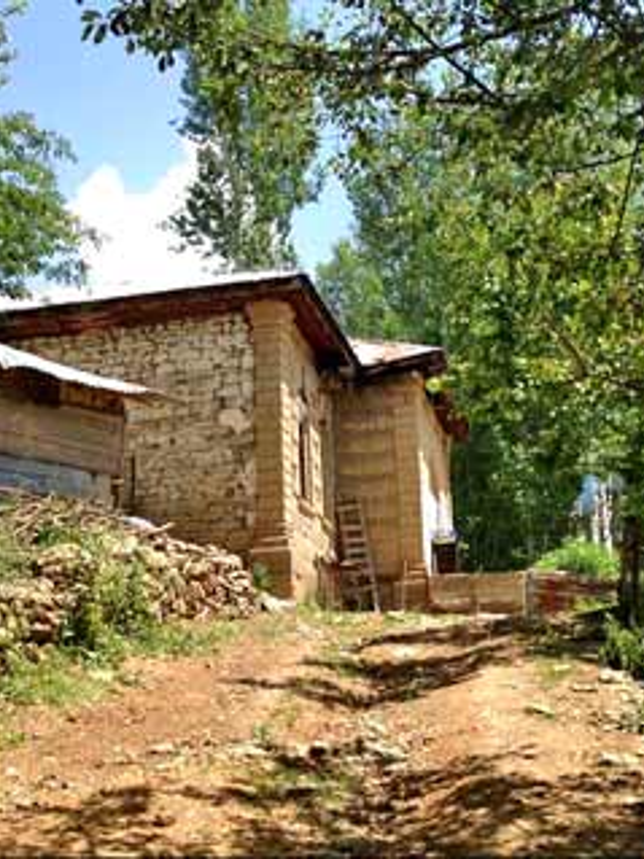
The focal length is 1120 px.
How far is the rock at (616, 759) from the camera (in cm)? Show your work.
Edges: (597, 758), (640, 762)
Physical span ≈ 29.3 cm
Span in the image = sqrt((640 - 597)^2 + (762 - 758)^2) = 43 px
Distance = focal length * physical span / span in the image = 1120 * 29.3 / 43 = 763.2 cm
